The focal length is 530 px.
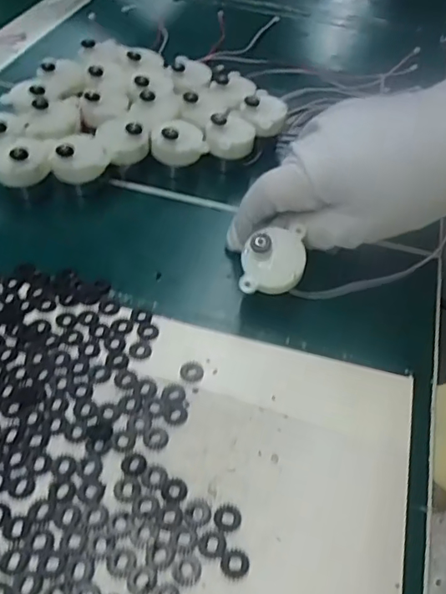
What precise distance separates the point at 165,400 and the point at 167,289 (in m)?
0.069

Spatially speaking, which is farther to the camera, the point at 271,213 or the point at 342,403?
the point at 271,213

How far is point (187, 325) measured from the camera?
0.887 ft

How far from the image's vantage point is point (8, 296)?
27.7cm

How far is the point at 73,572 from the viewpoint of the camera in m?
0.191

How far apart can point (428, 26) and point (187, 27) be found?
9.46 inches

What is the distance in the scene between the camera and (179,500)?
0.685ft

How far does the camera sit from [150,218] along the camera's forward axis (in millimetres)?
328

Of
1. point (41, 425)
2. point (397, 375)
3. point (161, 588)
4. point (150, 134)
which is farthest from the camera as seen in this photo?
point (150, 134)

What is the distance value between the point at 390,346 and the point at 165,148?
18.0cm

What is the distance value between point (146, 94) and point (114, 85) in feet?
0.106

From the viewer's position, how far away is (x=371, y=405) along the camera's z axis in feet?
0.796

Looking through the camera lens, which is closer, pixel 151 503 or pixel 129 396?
pixel 151 503

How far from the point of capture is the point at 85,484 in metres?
0.213

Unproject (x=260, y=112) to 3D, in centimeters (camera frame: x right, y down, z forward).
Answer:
(2.5, -12.4, 35.9)

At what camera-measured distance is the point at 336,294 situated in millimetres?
283

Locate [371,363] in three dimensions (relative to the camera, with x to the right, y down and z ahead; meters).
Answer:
(0.074, 0.033, 0.260)

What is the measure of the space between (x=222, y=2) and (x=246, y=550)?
0.517 m

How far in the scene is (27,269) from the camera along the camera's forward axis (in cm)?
29.0

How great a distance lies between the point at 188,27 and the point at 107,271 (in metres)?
0.367

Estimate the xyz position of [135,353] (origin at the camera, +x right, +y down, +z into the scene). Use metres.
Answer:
(-0.042, 0.027, 0.256)

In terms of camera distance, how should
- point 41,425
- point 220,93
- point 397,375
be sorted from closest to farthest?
point 41,425 → point 397,375 → point 220,93

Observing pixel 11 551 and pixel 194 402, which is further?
pixel 194 402
